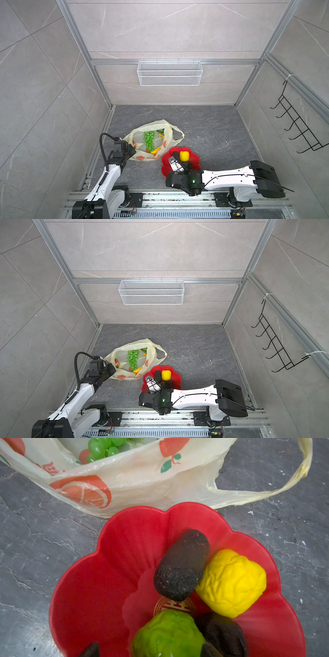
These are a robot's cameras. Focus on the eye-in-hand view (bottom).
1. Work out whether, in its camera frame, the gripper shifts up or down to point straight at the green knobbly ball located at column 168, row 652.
Down
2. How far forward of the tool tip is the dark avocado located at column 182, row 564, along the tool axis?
7.7 centimetres
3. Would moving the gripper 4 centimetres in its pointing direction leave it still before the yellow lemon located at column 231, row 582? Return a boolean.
True
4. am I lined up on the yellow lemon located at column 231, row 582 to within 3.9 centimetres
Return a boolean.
False
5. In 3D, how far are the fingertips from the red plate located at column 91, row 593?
8.5 centimetres
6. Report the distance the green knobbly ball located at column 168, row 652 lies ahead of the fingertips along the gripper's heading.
0.8 centimetres
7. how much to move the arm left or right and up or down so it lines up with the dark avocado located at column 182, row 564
Right 3.4 centimetres, up 2.0 centimetres
